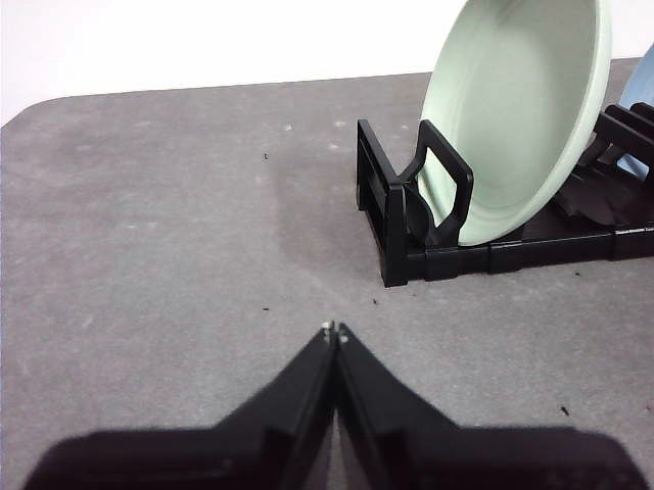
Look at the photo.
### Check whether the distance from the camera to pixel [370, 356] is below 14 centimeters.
Yes.

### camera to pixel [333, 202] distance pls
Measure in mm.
The distance from the camera to pixel [333, 202] is 422 millimeters.

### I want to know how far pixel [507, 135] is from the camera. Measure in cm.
Pixel [507, 135] has a depth from the camera of 32.9 centimeters.

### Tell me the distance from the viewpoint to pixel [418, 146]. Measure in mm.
The distance from the camera to pixel [418, 146] is 391 millimeters.

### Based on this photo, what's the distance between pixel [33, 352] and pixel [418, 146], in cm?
Pixel [418, 146] lies at a distance from pixel [33, 352] of about 31.3 centimeters.

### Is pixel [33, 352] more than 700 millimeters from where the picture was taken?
No.

